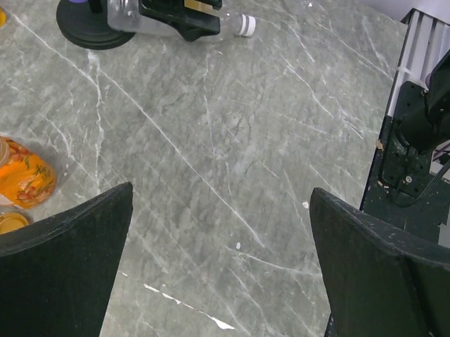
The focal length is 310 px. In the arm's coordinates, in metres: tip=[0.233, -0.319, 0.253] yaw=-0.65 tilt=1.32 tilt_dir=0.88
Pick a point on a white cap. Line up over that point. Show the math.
White cap: pixel (248, 23)
Spot straight below the gripper: (195, 254)
Offset right in the picture ≈ 0.058 m
Offset up in the picture ≈ 0.345 m
Picture right, in the arm's axes = (cos(yaw), sin(yaw)) = (cos(-0.65), sin(-0.65)) = (0.796, -0.605)
Picture up, in the arm's axes = (-sin(yaw), cos(yaw)) = (0.605, 0.796)
Move = offset right × picture right + offset up × picture up = 0.058 × (0.796, -0.605) + 0.345 × (0.605, 0.796) = (0.255, 0.240) m
New position = tip + move = (0.233, -0.319) + (0.255, 0.240) = (0.488, -0.079) m
Length of the move = √(0.255² + 0.240²) = 0.350 m
Lined up to begin with (within 0.02 m)? 0.350 ≥ 0.02, so no
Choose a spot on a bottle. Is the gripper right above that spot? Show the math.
Bottle: pixel (19, 179)
Spot straight below the gripper: (195, 254)
Offset right in the picture ≈ -0.181 m
Offset up in the picture ≈ 0.057 m
Picture right, in the arm's axes = (cos(yaw), sin(yaw)) = (cos(-0.65), sin(-0.65)) = (0.796, -0.605)
Picture up, in the arm's axes = (-sin(yaw), cos(yaw)) = (0.605, 0.796)
Move = offset right × picture right + offset up × picture up = -0.181 × (0.796, -0.605) + 0.057 × (0.605, 0.796) = (-0.110, 0.155) m
New position = tip + move = (0.233, -0.319) + (-0.110, 0.155) = (0.123, -0.164) m
Length of the move = √((-0.110)² + 0.155²) = 0.190 m
Lined up (within 0.02 m)? 0.190 ≥ 0.02, so no
